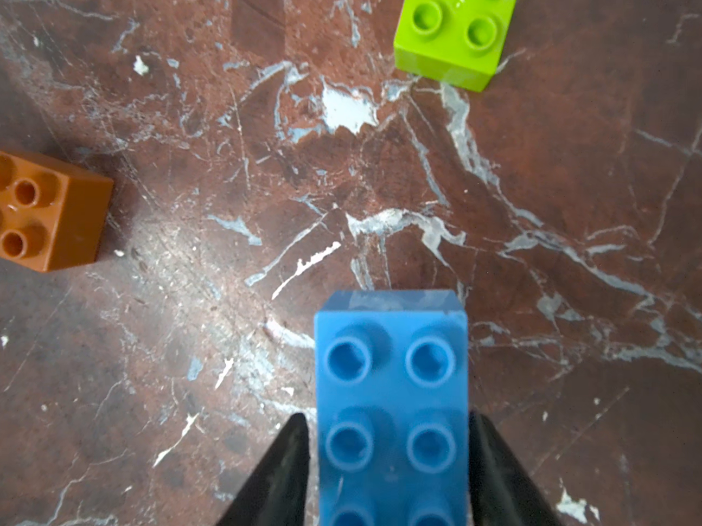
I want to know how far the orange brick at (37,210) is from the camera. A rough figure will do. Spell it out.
one hundred twenty-one millimetres

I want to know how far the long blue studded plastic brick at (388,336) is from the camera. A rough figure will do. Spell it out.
seventy-six millimetres

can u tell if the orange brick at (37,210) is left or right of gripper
left

